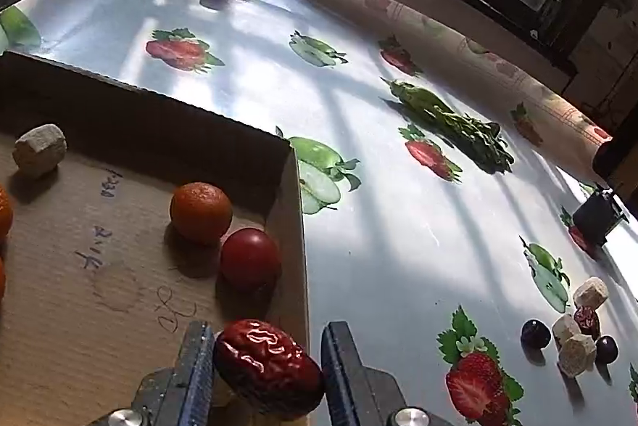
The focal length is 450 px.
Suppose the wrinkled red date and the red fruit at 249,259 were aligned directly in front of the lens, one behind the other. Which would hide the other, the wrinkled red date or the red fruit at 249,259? The wrinkled red date.
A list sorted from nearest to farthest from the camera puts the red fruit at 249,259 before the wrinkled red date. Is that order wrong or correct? Wrong.
